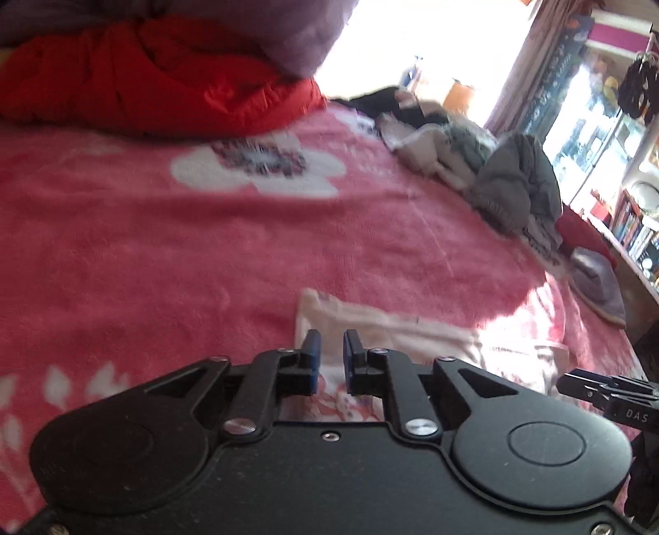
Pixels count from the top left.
What is the distance between the camera and the spot at pixel column 349, row 235? (Unit: centimeters) No need to be exact.
Answer: Looks like 27 centimetres.
Which one's further back, the red quilt at column 165, row 87 or the spot at pixel column 143, row 339?
Answer: Probably the red quilt at column 165, row 87.
What's the distance to the spot at pixel column 350, row 63 from the camera position? (Unit: centimeters) No need to be exact.
Answer: 272 centimetres or so.
Guess how far the spot at pixel column 236, row 303 is from the lens. (Unit: centimeters) No need to be exact.
Answer: I'd say 17 centimetres.
Quick one: the spot at pixel column 102, row 207 or the spot at pixel column 155, row 126, which is farther out from the camera?
Answer: It's the spot at pixel column 155, row 126.
I'd like the distance from the camera to the spot at pixel column 357, row 71. (Unit: centimeters) No need to be exact.
Answer: 278 centimetres.
